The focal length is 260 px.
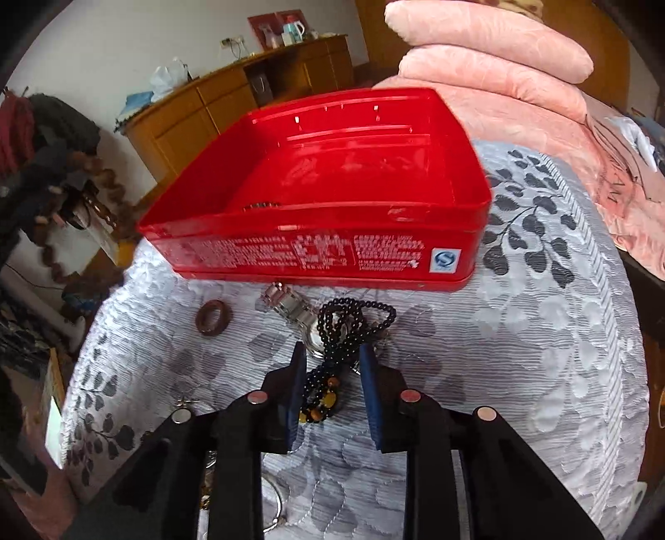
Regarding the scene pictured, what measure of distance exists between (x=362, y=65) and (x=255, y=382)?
4.08 m

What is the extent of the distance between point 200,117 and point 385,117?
1481 millimetres

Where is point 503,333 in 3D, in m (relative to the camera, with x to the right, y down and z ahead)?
(0.102, 0.030, 0.126)

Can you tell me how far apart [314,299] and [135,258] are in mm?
270

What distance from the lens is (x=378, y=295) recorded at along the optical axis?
0.16m

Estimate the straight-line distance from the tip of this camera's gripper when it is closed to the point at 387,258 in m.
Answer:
0.06

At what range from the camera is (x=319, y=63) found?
1664 mm

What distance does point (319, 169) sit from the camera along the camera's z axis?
0.865 ft

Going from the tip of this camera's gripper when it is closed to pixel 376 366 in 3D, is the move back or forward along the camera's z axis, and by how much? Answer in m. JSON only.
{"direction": "back", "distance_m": 0.031}

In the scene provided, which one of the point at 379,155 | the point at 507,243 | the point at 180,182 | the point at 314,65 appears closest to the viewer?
the point at 507,243

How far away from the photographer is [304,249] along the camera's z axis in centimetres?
14.4

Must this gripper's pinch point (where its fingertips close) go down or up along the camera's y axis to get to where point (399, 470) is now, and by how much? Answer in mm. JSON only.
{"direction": "down", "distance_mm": 58}

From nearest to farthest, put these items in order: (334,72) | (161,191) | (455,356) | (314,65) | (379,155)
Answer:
(455,356) < (379,155) < (161,191) < (314,65) < (334,72)

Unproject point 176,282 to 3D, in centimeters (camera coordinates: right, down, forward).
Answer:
(-15.2, -0.1, 21.6)

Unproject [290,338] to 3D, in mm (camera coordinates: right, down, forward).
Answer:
(-27, 35, 158)

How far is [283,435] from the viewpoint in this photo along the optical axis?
6.4 cm

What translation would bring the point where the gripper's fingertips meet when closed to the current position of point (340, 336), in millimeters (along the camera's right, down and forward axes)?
(3, -6, 17)

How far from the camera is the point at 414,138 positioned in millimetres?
267

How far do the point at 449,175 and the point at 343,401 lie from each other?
0.21 m

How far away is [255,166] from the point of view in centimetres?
30.9

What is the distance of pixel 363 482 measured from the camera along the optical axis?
0.331ft

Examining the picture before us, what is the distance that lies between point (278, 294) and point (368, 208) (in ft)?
0.30

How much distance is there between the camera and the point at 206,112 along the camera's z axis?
1.17 m

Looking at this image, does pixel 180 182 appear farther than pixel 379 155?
No

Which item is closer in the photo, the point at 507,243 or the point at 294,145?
the point at 507,243

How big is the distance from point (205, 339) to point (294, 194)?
0.16 m

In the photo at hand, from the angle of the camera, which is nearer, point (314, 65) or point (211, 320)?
point (211, 320)
